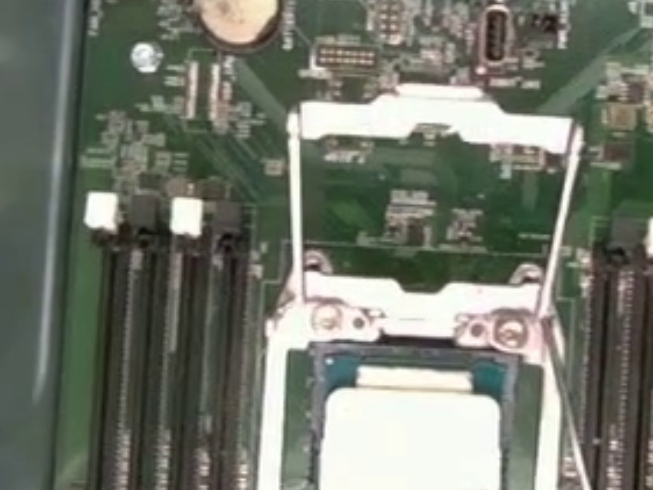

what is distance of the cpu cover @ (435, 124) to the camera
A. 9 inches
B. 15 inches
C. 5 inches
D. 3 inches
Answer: A.
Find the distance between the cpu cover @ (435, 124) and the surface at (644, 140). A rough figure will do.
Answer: 2 inches.
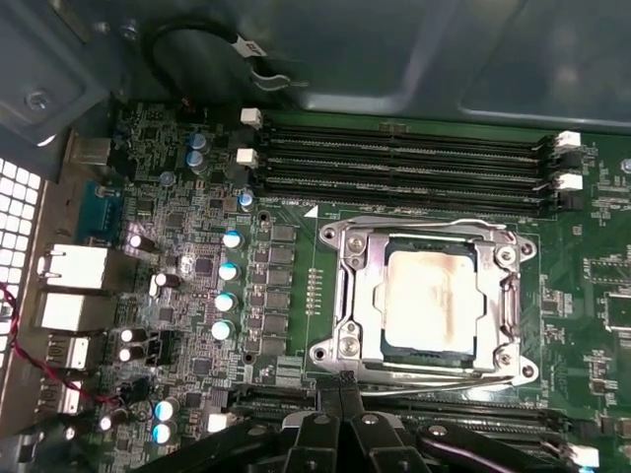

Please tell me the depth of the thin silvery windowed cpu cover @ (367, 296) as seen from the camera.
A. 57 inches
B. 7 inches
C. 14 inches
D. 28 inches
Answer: B.
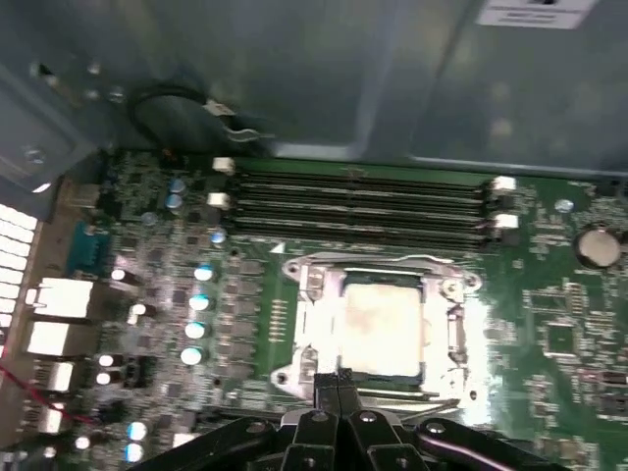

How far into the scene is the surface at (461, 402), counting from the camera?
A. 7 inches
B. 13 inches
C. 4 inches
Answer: A.
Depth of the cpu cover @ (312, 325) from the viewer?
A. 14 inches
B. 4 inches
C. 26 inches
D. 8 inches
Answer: D.
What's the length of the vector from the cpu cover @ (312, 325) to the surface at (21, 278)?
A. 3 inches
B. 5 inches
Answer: B.
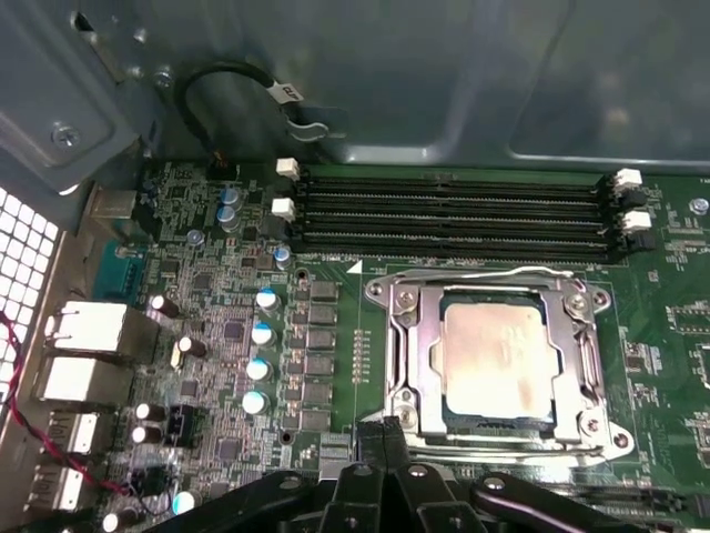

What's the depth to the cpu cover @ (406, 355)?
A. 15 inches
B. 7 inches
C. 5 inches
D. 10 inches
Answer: B.
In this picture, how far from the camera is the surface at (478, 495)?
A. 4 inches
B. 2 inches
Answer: A.
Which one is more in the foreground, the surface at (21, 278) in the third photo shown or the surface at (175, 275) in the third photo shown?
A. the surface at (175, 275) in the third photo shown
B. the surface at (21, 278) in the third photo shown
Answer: B.
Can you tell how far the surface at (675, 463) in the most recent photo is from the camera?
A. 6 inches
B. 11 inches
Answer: A.
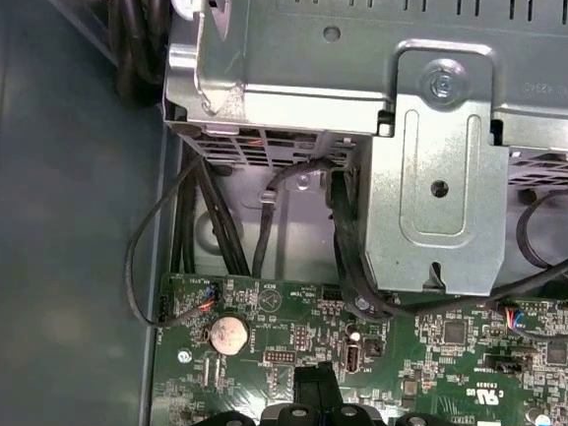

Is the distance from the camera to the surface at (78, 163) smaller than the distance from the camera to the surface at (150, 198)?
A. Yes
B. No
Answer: A.
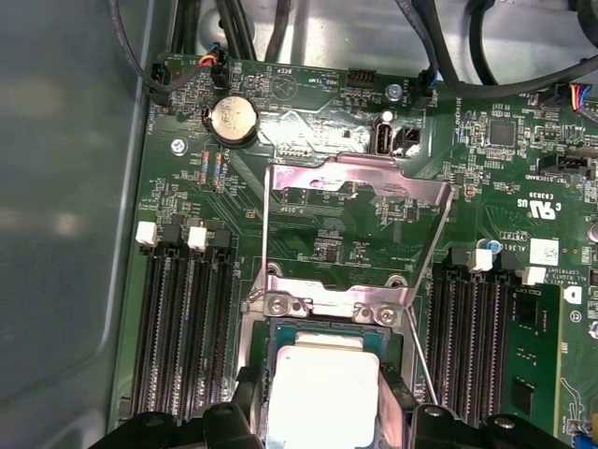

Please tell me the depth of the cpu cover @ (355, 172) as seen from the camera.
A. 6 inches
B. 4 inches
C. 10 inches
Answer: A.
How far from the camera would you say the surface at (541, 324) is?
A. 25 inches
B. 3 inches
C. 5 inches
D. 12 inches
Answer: C.
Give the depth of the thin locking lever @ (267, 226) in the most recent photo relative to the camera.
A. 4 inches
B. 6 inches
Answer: B.
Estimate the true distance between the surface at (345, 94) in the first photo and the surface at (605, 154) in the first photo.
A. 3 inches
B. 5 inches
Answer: A.
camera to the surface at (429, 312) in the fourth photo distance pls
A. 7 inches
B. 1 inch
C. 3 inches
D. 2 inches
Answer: A.
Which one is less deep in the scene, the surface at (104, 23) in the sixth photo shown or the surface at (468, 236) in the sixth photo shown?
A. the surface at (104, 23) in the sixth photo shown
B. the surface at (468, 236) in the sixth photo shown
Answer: A.
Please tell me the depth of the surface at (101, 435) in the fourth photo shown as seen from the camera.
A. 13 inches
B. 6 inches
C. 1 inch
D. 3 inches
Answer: B.
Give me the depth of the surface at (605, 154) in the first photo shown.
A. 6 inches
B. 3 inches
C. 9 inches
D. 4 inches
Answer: C.
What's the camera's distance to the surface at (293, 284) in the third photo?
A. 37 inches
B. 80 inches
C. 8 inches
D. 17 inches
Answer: C.
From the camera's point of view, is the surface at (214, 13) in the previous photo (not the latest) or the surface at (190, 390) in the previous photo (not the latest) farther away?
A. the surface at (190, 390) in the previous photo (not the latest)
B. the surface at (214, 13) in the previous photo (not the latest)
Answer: A.
